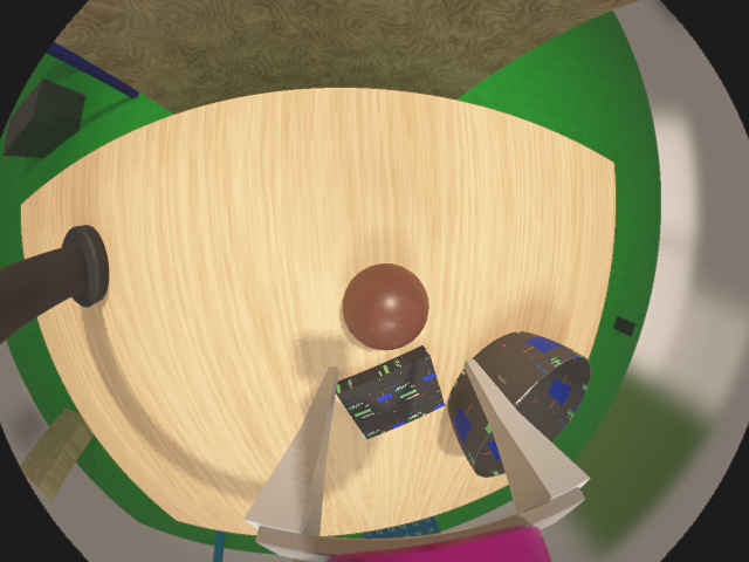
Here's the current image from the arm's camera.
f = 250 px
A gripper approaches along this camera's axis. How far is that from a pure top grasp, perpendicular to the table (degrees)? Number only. 19
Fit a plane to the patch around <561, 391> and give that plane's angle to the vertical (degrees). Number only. 5
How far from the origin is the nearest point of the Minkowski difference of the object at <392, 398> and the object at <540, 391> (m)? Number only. 0.012
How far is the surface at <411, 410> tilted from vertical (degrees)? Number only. 90
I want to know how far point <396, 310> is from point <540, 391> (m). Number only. 0.319
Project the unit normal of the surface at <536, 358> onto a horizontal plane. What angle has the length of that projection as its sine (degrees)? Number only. 87
